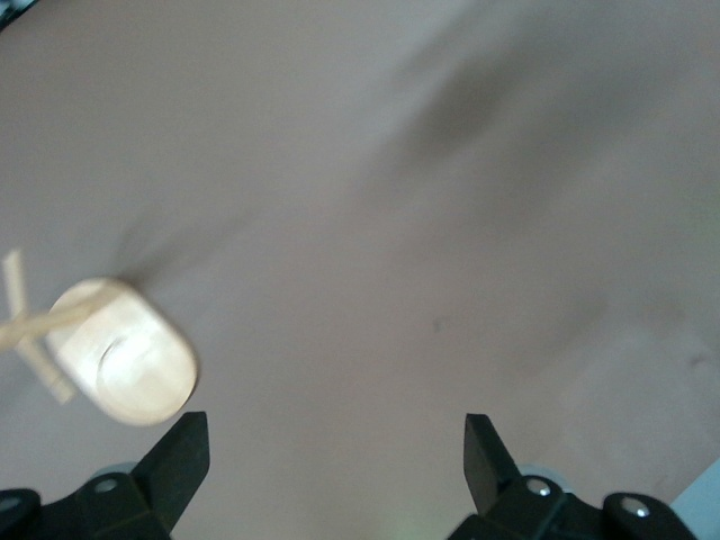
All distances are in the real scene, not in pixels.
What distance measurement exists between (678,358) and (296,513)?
0.67 m

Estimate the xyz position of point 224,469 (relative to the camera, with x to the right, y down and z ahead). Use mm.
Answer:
(-203, 285, 634)

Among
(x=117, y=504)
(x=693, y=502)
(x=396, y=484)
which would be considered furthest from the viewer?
(x=693, y=502)

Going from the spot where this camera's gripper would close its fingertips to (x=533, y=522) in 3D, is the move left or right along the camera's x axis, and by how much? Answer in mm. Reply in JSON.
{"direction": "right", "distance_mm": 46}

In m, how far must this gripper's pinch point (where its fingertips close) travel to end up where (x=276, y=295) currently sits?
0.48

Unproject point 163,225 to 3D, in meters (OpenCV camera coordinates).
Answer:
(-0.276, -0.068, 0.600)

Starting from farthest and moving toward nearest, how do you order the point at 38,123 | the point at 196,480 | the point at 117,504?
the point at 38,123, the point at 196,480, the point at 117,504

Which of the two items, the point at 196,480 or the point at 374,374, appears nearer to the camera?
the point at 196,480

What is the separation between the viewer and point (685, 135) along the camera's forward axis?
0.70 metres

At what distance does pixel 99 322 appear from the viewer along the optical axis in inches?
23.10

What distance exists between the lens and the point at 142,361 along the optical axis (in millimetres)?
597

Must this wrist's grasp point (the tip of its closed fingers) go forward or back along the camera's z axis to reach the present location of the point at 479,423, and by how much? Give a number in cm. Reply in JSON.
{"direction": "back", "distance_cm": 2.4}

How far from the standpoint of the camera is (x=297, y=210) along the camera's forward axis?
2.045 ft

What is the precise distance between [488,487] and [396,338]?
1.754 ft

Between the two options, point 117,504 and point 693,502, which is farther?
point 693,502

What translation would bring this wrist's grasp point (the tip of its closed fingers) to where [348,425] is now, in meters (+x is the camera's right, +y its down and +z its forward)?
(-0.013, 0.165, 0.491)

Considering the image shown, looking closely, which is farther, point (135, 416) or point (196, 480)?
point (135, 416)

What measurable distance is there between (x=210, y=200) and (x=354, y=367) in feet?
1.04

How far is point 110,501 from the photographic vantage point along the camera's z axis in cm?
9.8

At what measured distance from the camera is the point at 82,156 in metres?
0.58

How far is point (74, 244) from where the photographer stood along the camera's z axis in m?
0.59

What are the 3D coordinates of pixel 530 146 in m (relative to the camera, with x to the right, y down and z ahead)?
(0.255, -0.196, 0.664)

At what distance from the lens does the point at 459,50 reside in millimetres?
639

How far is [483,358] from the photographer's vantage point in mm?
676

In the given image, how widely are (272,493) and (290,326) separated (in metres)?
0.25

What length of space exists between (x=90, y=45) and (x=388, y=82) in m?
0.40

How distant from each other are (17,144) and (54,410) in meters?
0.36
